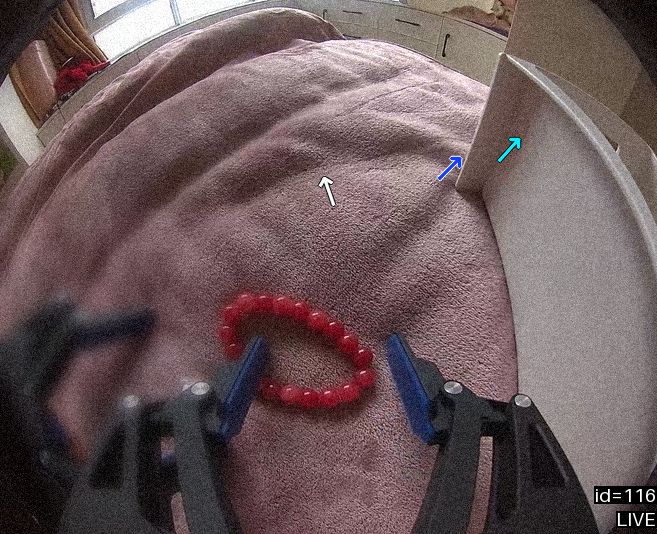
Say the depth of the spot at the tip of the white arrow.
Looks like 148 mm.
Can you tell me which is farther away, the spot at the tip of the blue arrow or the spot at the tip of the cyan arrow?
The spot at the tip of the blue arrow is more distant.
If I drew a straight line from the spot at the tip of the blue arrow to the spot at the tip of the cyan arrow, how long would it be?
Around 67 mm.
